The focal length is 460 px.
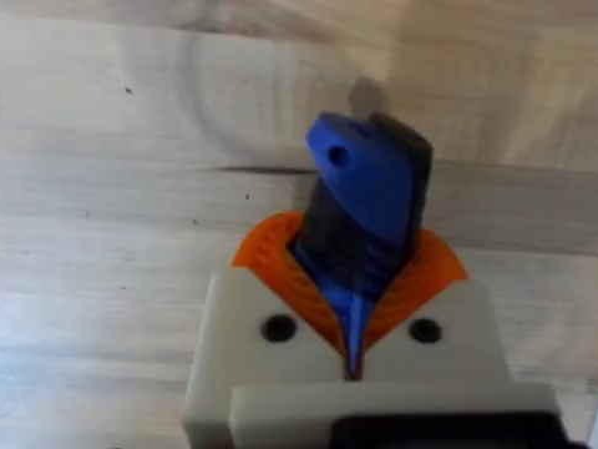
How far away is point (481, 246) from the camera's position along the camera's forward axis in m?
0.23

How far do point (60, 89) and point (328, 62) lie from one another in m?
0.12

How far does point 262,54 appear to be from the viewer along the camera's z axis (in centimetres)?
19.9

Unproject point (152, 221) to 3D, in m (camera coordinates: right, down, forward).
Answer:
(-0.074, -0.002, 0.239)

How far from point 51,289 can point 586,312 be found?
0.972ft

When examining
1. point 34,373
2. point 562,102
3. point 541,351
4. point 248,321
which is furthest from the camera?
point 34,373

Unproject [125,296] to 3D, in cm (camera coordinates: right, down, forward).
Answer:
(-9.4, 3.9, 26.0)

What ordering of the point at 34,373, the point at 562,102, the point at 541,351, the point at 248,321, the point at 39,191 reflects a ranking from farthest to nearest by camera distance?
the point at 34,373 > the point at 541,351 > the point at 39,191 > the point at 562,102 > the point at 248,321

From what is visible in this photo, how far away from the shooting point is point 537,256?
0.763ft

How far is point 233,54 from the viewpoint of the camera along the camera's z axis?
0.655 feet

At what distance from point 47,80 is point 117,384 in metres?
0.18

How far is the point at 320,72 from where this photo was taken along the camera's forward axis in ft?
0.66

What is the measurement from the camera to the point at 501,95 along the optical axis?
0.651ft

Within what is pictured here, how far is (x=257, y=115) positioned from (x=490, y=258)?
14.1cm

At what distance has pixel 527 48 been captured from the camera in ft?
0.62

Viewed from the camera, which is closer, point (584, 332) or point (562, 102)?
point (562, 102)

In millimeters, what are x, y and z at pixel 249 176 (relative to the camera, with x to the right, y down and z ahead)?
(-24, -23, 225)

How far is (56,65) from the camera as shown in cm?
20.8

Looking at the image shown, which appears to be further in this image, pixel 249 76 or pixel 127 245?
pixel 127 245

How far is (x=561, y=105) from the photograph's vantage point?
198 millimetres

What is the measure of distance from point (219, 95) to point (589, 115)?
6.69 inches

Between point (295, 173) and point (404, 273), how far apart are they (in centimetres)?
8.2

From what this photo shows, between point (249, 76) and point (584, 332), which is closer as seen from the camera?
point (249, 76)
